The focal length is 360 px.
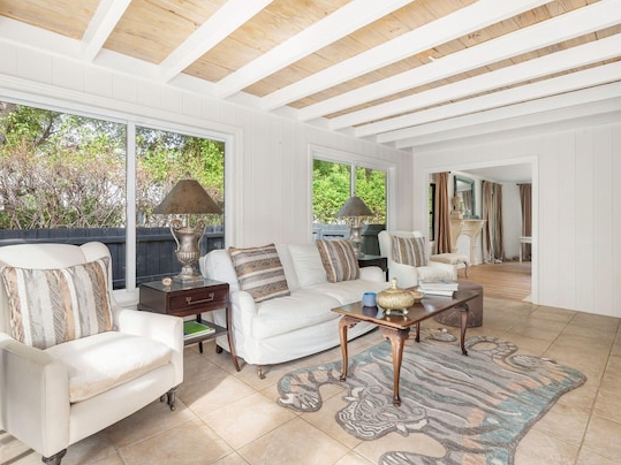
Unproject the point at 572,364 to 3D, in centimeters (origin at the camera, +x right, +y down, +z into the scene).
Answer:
(207, 104, 272)

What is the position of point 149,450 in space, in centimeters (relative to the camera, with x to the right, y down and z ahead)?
(-80, 108, 181)

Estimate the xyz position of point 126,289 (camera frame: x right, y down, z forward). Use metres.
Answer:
(-1.55, 0.48, 3.09)

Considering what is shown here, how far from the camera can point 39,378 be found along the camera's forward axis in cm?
152

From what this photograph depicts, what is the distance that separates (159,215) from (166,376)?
165 centimetres

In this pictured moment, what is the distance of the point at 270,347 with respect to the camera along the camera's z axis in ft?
8.63

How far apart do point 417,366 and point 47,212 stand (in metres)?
3.02

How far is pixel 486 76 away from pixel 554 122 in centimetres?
182

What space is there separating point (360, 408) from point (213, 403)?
91 cm

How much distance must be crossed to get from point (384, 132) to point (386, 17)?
2.75 metres

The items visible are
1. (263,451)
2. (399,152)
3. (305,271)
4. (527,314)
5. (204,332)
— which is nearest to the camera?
(263,451)

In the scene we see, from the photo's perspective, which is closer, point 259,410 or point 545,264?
point 259,410

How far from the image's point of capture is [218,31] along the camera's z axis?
2300 mm

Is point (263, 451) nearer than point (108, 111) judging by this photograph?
Yes

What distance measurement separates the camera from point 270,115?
12.9 ft

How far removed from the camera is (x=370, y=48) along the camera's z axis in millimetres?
2656

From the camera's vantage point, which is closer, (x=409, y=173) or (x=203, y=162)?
(x=203, y=162)

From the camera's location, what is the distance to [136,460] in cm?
173

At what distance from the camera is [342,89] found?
354 centimetres

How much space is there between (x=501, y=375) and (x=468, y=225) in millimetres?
6239

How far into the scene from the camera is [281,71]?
315cm

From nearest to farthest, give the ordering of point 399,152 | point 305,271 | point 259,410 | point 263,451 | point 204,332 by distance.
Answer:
point 263,451, point 259,410, point 204,332, point 305,271, point 399,152

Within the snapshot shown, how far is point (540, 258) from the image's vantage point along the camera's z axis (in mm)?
4712
